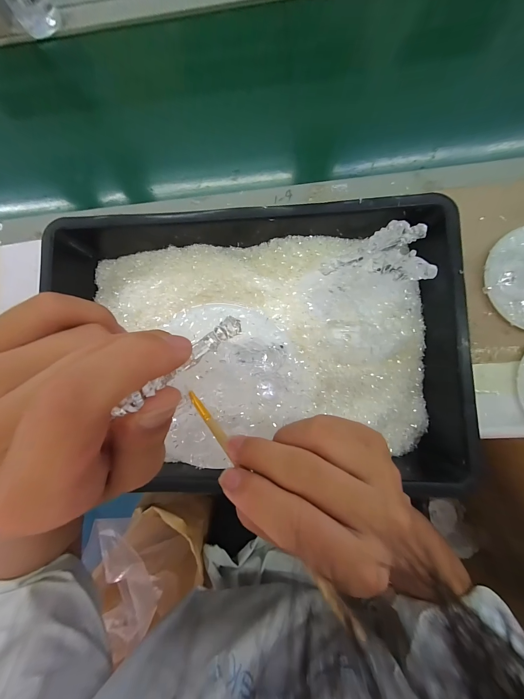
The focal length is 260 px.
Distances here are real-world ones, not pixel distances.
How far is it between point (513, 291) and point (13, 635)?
1.947ft

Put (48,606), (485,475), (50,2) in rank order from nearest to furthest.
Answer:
1. (48,606)
2. (50,2)
3. (485,475)

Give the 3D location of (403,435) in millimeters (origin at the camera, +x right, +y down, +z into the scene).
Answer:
(151, 91, 279)

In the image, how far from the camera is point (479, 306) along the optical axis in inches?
12.91

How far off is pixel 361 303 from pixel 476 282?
173mm

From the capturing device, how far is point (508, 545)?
2.239ft

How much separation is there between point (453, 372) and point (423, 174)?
267mm

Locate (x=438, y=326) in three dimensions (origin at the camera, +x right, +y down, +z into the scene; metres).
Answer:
(0.175, -0.023, 0.259)

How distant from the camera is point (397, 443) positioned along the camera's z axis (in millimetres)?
280

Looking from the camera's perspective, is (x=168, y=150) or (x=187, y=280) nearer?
(x=187, y=280)

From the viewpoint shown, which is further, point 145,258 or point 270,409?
point 145,258

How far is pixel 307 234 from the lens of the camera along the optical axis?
0.950 ft

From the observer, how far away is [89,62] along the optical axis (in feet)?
1.466

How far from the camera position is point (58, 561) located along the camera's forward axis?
0.264 meters

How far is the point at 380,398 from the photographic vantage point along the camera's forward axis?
28.3cm

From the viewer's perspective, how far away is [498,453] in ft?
2.165

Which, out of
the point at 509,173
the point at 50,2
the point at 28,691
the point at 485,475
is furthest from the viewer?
the point at 485,475

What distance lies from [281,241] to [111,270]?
21.6cm

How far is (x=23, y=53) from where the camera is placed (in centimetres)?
42.9

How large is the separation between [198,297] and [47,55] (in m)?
0.525

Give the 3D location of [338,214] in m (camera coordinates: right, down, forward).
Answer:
(0.078, -0.137, 0.266)

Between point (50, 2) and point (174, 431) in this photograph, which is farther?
point (50, 2)

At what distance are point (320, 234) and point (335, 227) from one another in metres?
0.017
